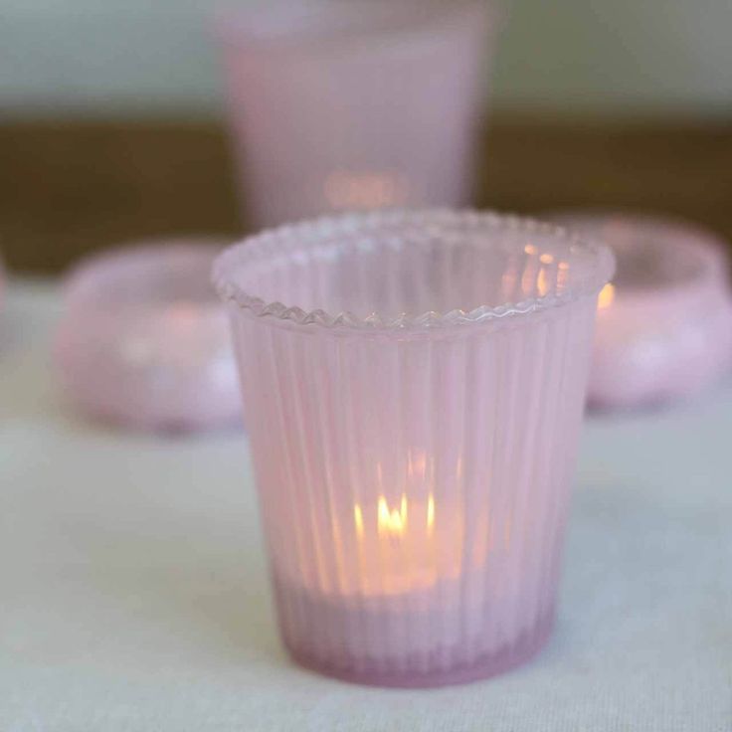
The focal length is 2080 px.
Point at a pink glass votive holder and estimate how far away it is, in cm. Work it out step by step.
Location: (413, 433)
Edge pixels: (413, 214), (413, 683)
Size in the image = 683 - 214 = 469 px
Real size ≈ 8.8 cm
Depth = focal length * real size / size in the image = 2080 * 8.8 / 469 = 39.0 cm
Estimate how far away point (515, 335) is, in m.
0.37
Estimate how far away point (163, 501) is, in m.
0.47
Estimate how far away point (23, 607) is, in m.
0.42
